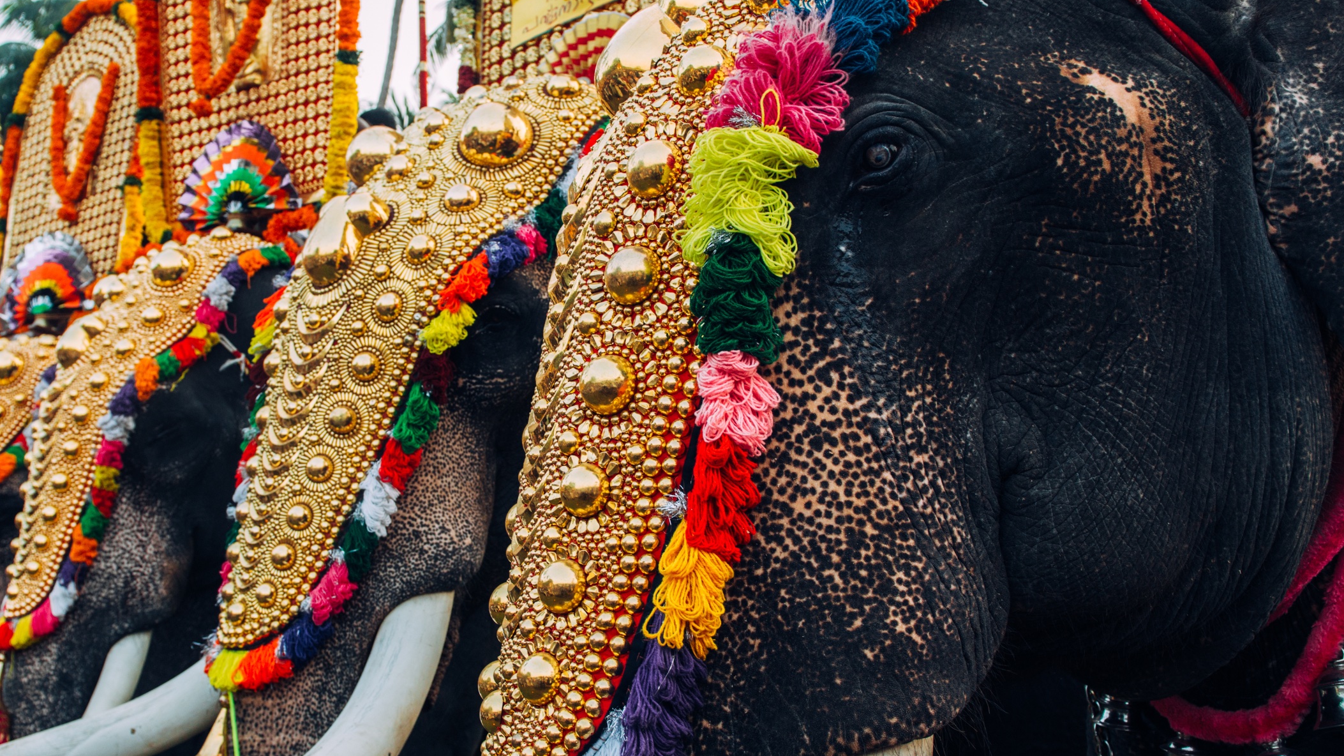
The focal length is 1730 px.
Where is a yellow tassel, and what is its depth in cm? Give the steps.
Pixel: (743, 191)
Edge pixels: (746, 127), (768, 270)
Apparent size = sqrt((768 - 746)**2 + (270 - 127)**2) = 145 px
Real size ~ 16.4 cm
Depth = focal length * real size / apparent size = 1730 * 16.4 / 145 = 195.7 cm
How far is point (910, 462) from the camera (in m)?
1.91
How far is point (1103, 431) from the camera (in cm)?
197.1
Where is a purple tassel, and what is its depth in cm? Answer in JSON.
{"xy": [661, 709], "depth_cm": 187.5}
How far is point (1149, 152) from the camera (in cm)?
200.7
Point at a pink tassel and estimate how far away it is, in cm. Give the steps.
Pixel: (786, 81)
Edge pixels: (706, 124), (835, 57)
Apparent size = sqrt((835 - 706)**2 + (124 - 57)**2) = 145 px
Real size ~ 16.7 cm
Depth = focal length * real size / apparent size = 1730 * 16.7 / 145 = 199.2 cm
